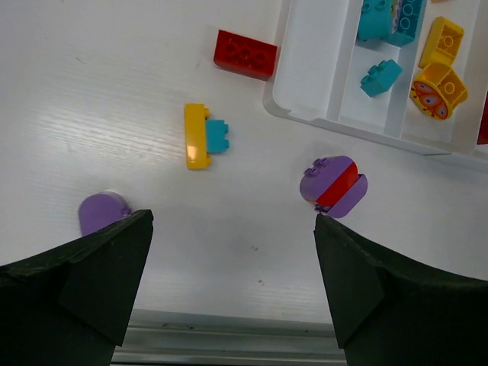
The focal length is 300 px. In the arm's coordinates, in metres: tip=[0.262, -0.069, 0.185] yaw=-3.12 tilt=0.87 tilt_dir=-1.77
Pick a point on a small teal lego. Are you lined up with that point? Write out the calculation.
Small teal lego: at (382, 76)
Spot straight below the gripper: (196, 194)
Error right in the image ≈ 0.200 m
Error up in the image ≈ 0.133 m
Image right, in the arm's axes = (cos(yaw), sin(yaw)) = (cos(-3.12), sin(-3.12)) = (-1.000, -0.022)
Image up, in the arm's axes = (-sin(yaw), cos(yaw)) = (0.022, -1.000)
Move = error right × image right + error up × image up = 0.200 × (-1.000, -0.022) + 0.133 × (0.022, -1.000) = (-0.197, -0.137) m
Goal = tip + move = (0.262, -0.069) + (-0.197, -0.137) = (0.065, -0.206) m
Length of the move = √((-0.197)² + (-0.137)²) = 0.240 m
Lined up (within 0.02 m)? 0.240 ≥ 0.02, so no
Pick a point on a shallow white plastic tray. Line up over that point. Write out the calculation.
Shallow white plastic tray: at (314, 89)
Spot straight below the gripper: (196, 194)
Error right in the image ≈ 0.135 m
Error up in the image ≈ 0.121 m
Image right, in the arm's axes = (cos(yaw), sin(yaw)) = (cos(-3.12), sin(-3.12)) = (-1.000, -0.022)
Image up, in the arm's axes = (-sin(yaw), cos(yaw)) = (0.022, -1.000)
Move = error right × image right + error up × image up = 0.135 × (-1.000, -0.022) + 0.121 × (0.022, -1.000) = (-0.132, -0.124) m
Goal = tip + move = (0.262, -0.069) + (-0.132, -0.124) = (0.130, -0.193) m
Length of the move = √((-0.132)² + (-0.124)²) = 0.181 m
Lined up before moving (within 0.02 m)? 0.181 ≥ 0.02, so no
